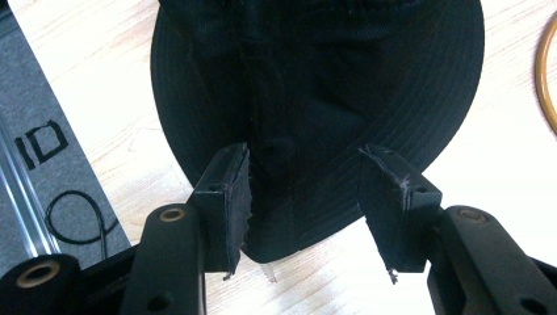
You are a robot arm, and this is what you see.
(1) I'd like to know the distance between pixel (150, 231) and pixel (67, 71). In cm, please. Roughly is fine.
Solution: 24 centimeters
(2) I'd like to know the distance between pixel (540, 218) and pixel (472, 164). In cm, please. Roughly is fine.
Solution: 6 centimeters
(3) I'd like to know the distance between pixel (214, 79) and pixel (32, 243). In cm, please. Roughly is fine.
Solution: 105 centimeters
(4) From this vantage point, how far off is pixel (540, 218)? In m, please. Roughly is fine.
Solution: 0.20 meters
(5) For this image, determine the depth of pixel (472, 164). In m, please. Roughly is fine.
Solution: 0.20 meters
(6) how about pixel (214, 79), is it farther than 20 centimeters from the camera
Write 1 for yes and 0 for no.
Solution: 0
